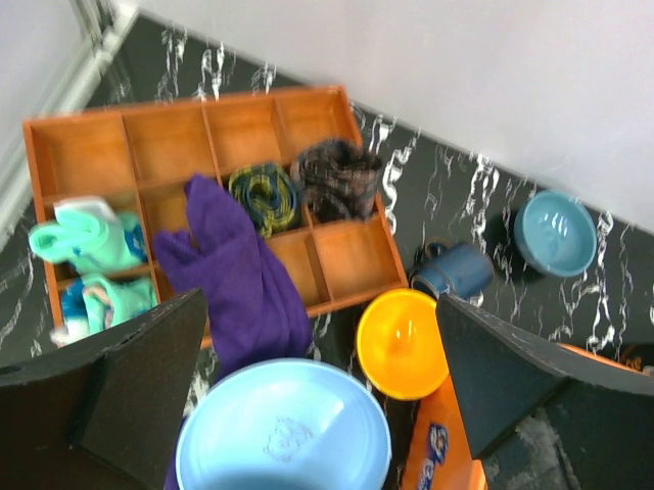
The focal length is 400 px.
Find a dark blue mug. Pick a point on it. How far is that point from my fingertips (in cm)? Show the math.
Where the fingertips would meet: pixel (323, 300), depth ≈ 14.9 cm
Dark blue mug: pixel (455, 271), depth ≈ 45.3 cm
Ahead = object depth - fingertip depth = 45.3 - 14.9 = 30.4 cm
Right of the fingertips ≈ 14.6 cm
Down from the fingertips ≈ 0.6 cm
Straight-line distance = √(ahead² + right² + down²) = √(30.4² + 14.6² + 0.6²) = 33.7 cm
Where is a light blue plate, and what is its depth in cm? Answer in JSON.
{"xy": [283, 429], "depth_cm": 40.0}
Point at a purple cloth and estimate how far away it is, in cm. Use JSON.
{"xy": [235, 271], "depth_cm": 35.6}
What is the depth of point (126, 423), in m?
0.09
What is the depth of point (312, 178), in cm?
42.3
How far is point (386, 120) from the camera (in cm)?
55.3
